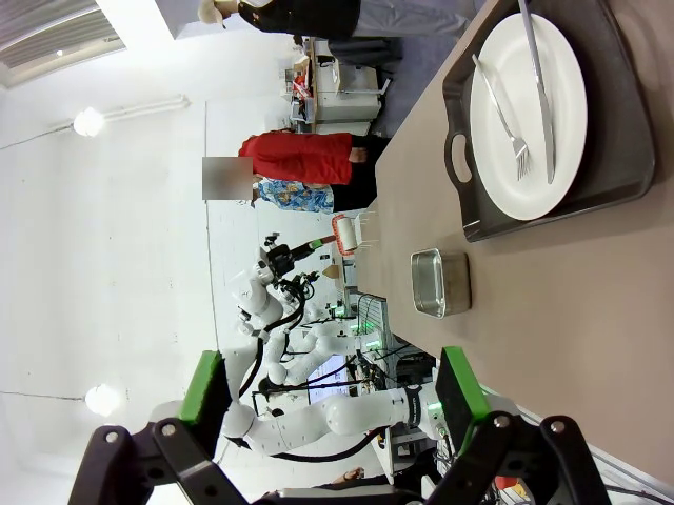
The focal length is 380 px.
Find the distance between pixel x=377, y=374 and pixel x=118, y=280. I need it in m.
Answer:
4.14 m.
Let me check the distance from pixel x=407, y=141 to pixel x=196, y=295. I need it in m.
Answer:
4.66 m.
Can you tell how far pixel x=118, y=280 is from the camera? I need it in m.
Answer:
4.73 m.
